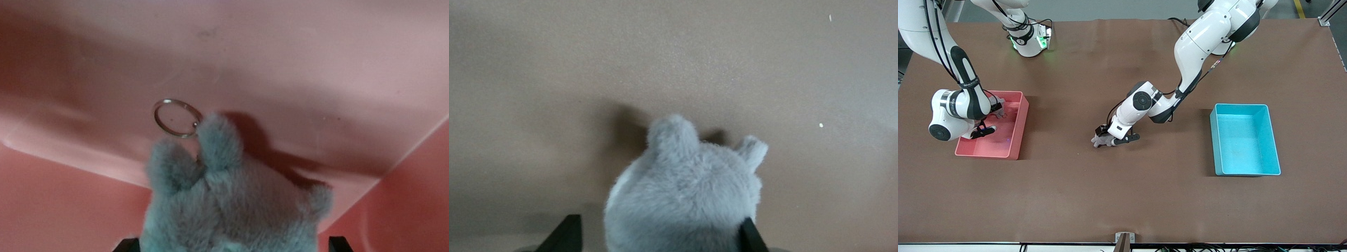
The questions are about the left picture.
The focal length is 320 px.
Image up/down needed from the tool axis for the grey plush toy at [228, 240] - Up
